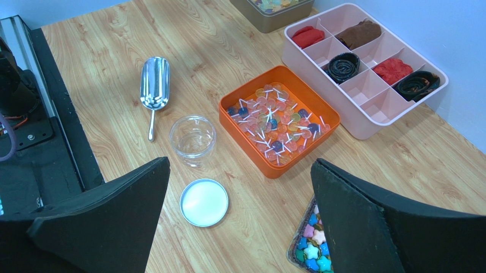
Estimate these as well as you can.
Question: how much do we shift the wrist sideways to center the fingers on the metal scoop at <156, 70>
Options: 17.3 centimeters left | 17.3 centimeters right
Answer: 17.3 centimeters left

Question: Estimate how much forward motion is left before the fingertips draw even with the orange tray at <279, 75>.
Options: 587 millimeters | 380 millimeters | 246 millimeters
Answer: 380 millimeters

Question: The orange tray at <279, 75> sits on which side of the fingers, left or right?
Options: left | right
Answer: right

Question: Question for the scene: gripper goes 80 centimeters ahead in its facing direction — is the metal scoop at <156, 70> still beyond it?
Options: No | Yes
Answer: No

